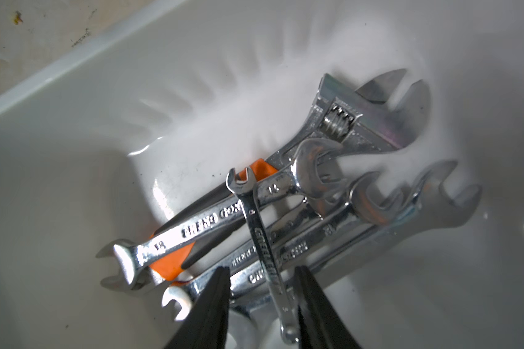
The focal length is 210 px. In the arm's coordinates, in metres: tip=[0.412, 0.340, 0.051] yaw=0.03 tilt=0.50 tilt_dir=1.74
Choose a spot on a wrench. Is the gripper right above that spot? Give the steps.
Wrench: at (272, 274)
Spot straight below the gripper: (253, 261)
Offset right in the picture: about 0.010 m
Offset up in the picture: about 0.006 m (measured parallel to the ground, though from here the point appears below the landing spot)
Picture right, in the arm's axes = (cos(yaw), sin(yaw)) = (cos(0.03), sin(0.03)) = (1.000, 0.030)
Picture up, in the arm's axes = (-sin(yaw), cos(yaw)) = (-0.030, 1.000)
Move = offset right * picture right + offset up * picture up = 0.010 * (1.000, 0.030) + 0.006 * (-0.030, 1.000) = (0.010, 0.006) m
New position = tip + move = (0.412, 0.340) + (0.010, 0.006) = (0.422, 0.346) m
Length of the move = sqrt(0.010^2 + 0.006^2) = 0.012 m
Lined up (within 0.02 m)? 0.012 < 0.02, so yes
